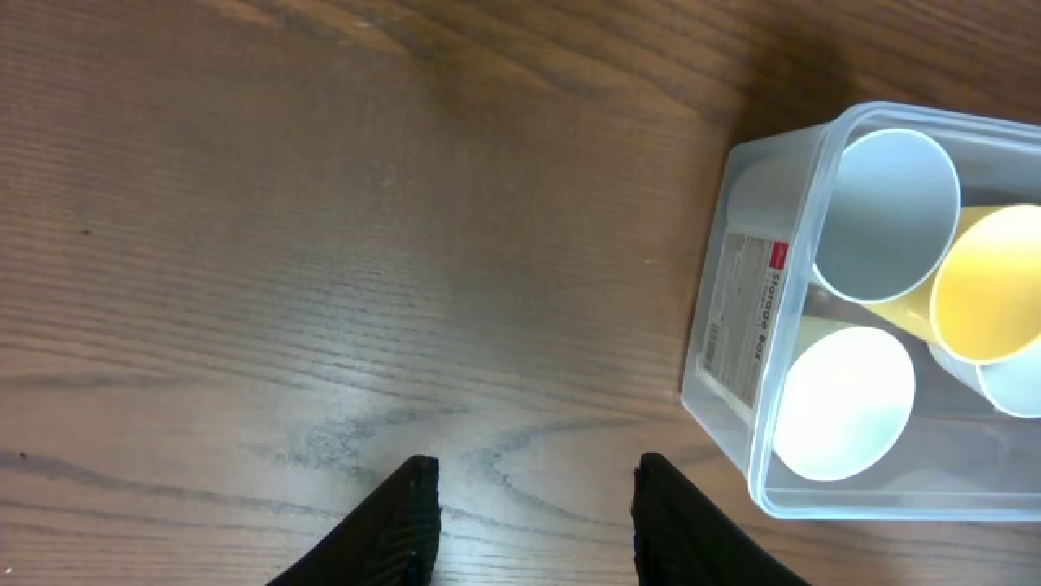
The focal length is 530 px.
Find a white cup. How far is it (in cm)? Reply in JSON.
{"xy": [848, 399], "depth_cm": 24.7}
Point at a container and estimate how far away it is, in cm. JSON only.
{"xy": [955, 472], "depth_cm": 38.8}
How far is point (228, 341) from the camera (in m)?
0.272
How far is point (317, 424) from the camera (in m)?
0.291
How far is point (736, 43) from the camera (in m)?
0.289
